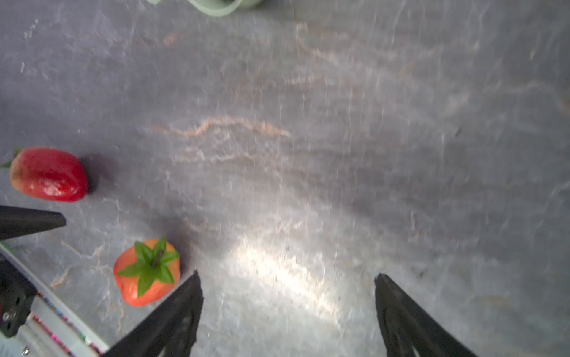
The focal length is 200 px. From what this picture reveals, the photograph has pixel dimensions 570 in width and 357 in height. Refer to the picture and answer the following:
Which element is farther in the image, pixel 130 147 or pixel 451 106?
pixel 130 147

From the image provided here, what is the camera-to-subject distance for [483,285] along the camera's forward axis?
155 millimetres

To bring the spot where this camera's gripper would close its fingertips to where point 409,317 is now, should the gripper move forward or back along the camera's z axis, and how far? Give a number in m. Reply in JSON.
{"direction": "back", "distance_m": 0.026}

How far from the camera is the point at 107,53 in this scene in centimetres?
26.3

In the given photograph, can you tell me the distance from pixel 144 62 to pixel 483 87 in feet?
1.15

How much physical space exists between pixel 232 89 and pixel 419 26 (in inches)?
7.20

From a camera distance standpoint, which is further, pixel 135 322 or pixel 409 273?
pixel 135 322

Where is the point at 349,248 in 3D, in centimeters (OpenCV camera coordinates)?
(5.6, 6.4, 17.9)

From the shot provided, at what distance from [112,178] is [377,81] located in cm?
31.9

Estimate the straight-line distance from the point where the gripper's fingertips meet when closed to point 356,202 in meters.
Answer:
0.11

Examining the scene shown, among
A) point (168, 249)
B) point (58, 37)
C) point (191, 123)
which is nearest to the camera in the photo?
point (168, 249)

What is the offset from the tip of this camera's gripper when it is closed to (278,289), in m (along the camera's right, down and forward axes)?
(-0.008, 0.055, 0.098)

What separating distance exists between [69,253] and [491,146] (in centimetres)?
47.6

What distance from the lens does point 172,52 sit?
0.24 meters

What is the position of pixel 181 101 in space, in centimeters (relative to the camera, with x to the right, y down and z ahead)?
(-12.2, -7.6, 23.0)

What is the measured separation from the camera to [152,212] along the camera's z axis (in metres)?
0.23

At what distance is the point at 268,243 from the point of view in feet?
0.65

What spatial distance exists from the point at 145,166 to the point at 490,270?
34.6 cm

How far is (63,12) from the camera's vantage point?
0.942 feet

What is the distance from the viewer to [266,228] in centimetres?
19.8

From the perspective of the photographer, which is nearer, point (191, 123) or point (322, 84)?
point (322, 84)

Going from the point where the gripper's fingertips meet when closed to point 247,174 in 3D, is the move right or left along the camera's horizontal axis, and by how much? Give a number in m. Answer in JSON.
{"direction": "left", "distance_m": 0.040}

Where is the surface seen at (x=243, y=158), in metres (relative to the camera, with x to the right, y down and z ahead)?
(-0.045, -0.014, 0.208)

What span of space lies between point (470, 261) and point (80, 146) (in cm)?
44.5

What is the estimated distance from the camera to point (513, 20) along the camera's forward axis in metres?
0.16

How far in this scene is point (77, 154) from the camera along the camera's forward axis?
0.873 feet

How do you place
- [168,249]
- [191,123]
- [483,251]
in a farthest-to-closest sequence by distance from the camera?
[191,123] → [168,249] → [483,251]
